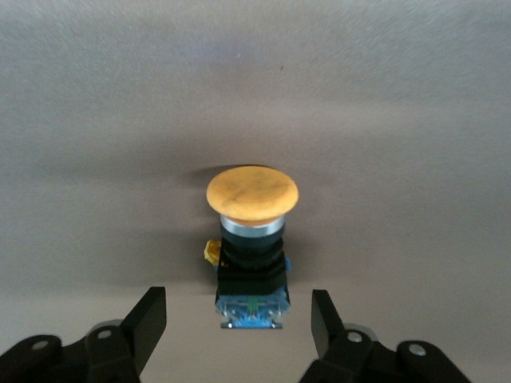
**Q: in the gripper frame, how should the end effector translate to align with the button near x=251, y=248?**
Right by 0.8 centimeters, up by 4.3 centimeters

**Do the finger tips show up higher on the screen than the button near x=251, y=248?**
No

